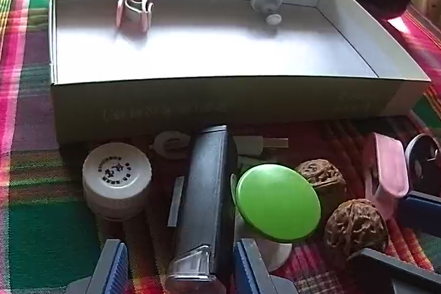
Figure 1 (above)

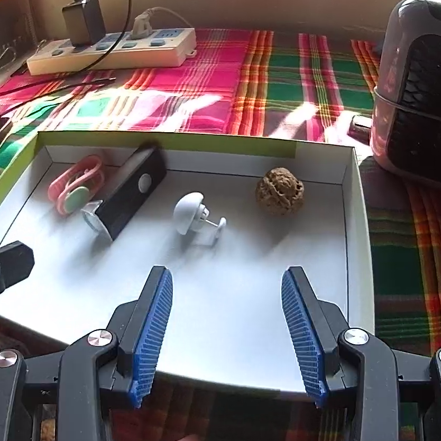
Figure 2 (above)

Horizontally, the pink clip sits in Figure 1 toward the right.
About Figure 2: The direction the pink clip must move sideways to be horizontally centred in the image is right.
